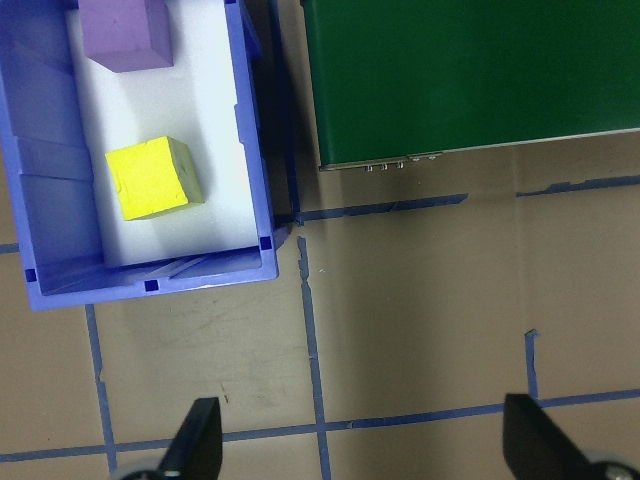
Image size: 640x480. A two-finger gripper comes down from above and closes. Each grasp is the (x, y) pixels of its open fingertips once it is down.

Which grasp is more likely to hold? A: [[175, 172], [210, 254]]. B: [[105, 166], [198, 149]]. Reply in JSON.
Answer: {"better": "B", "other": "finger_hits_object"}

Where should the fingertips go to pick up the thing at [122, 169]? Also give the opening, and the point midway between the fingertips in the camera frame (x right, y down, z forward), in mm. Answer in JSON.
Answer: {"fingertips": [[134, 221], [175, 134]], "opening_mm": 90, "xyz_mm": [-157, -58, 429]}

